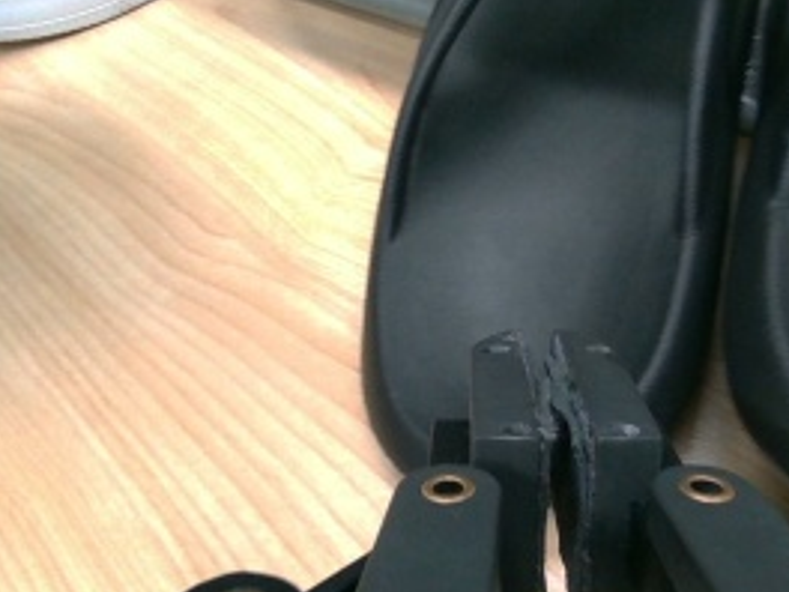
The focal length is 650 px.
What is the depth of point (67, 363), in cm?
22.0
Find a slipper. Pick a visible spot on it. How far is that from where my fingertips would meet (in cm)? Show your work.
Where the fingertips would meet: pixel (537, 390), depth ≈ 11.2 cm
Slipper: pixel (551, 216), depth ≈ 17.2 cm
Forward = object depth − fingertip depth = 17.2 − 11.2 = 6.0 cm
Right of the fingertips ≈ 0.9 cm
Down from the fingertips ≈ -4.2 cm
Straight-line distance = √(forward² + right² + down²) = √(6.0² + 0.9² + (-4.2)²) = 7.4 cm
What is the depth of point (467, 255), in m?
0.174
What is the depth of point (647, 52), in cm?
17.8
